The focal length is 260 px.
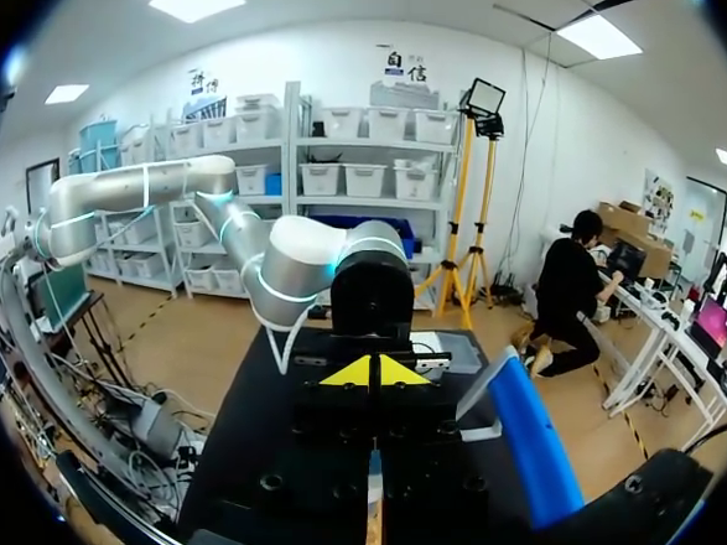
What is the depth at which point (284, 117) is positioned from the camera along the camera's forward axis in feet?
4.96

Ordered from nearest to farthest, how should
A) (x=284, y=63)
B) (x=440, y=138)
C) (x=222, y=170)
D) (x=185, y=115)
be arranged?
(x=222, y=170), (x=440, y=138), (x=284, y=63), (x=185, y=115)

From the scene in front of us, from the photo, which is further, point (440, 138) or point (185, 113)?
point (185, 113)

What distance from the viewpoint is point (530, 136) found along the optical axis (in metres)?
1.89

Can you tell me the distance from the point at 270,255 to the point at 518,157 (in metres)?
2.51

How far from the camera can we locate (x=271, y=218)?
214.3 cm

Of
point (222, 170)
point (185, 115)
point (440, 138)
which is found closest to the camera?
point (222, 170)

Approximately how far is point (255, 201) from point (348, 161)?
815 millimetres

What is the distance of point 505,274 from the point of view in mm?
2497

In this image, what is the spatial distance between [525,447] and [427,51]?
2600mm

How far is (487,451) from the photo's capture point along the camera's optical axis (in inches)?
16.17

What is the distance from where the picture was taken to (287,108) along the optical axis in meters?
1.49

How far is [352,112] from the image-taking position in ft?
5.09

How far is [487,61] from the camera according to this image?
1.61 metres

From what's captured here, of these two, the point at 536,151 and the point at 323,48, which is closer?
the point at 323,48

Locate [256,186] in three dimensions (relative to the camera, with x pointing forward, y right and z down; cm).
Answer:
(180.1, -81.8, -64.7)

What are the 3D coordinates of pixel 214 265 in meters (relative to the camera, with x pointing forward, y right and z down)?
(2.077, -1.334, -0.052)

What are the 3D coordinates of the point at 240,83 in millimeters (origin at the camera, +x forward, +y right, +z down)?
(1798, -1198, -1768)

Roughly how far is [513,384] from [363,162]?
203.0cm

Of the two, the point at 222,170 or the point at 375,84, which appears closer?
the point at 222,170

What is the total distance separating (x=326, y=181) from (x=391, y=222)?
30.68 inches

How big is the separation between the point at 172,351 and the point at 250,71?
251.3 centimetres

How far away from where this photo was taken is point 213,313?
2.01 metres
